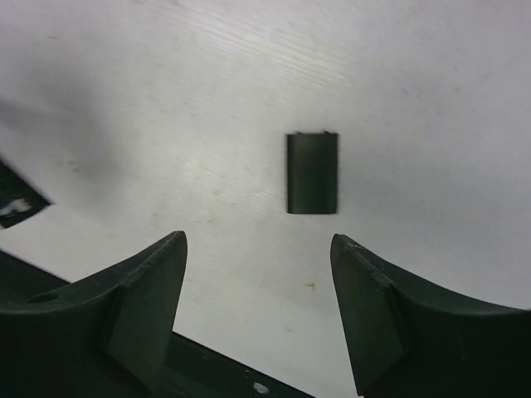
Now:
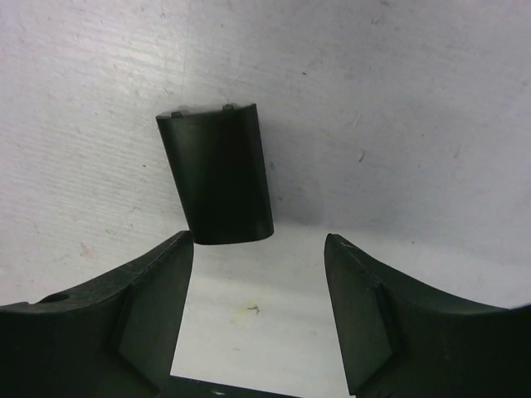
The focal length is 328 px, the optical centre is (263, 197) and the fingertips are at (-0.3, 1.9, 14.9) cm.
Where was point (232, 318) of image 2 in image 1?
[293, 294]
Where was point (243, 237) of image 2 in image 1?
[319, 211]
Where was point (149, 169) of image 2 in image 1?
[273, 164]
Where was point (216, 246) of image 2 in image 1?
[301, 217]
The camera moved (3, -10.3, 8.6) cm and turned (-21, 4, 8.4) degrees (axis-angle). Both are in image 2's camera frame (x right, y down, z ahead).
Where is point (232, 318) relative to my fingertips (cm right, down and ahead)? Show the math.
Same point in image 1: (293, 294)
Lens distortion: small
With the camera's turn undone = (293, 294) rotated by (21, -4, -8.4) degrees = (274, 168)
Parallax in y = 168 - 318 = -150 px
Pixels from centre = 168 - 197 = -29 px
Depth = (focal length * move down - pixels from centre * move ahead) / parallax = (328 * (-10.3) - (-29) * 8.6) / (-150) = (-3378.4 - (-249.4)) / (-150) = -3129 / (-150) = 20.9 cm
Right of the camera = (x - centre x) * depth / focal length = (232 - 263) * 20.9 / 328 = -2.0 cm
Down from the camera = (y - centre y) * depth / focal length = (318 - 197) * 20.9 / 328 = 7.7 cm
Offset = (right, down, depth) - fingertips = (-2.0, 7.7, 20.9) - (-0.3, 1.9, 14.9) = (-1.7, 5.8, 6.0) cm
Between the fingers? no
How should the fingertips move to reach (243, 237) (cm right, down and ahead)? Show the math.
Same point in image 1: (319, 211)
Lens distortion: small
With the camera's turn undone = (319, 211) rotated by (21, -4, -8.4) degrees = (290, 80)
Parallax in y = 80 - 237 = -157 px
Pixels from centre = 80 - 197 = -117 px
Depth = (focal length * move down - pixels from centre * move ahead) / parallax = (328 * (-10.3) - (-117) * 8.6) / (-157) = (-3378.4 - (-1006.2)) / (-157) = -2372.2 / (-157) = 15.1 cm
Right of the camera = (x - centre x) * depth / focal length = (243 - 263) * 15.1 / 328 = -0.9 cm
Down from the camera = (y - centre y) * depth / focal length = (237 - 197) * 15.1 / 328 = 1.8 cm
Offset = (right, down, depth) - fingertips = (-0.9, 1.8, 15.1) - (-0.3, 1.9, 14.9) = (-0.6, -0.1, 0.2) cm
Between the fingers? yes
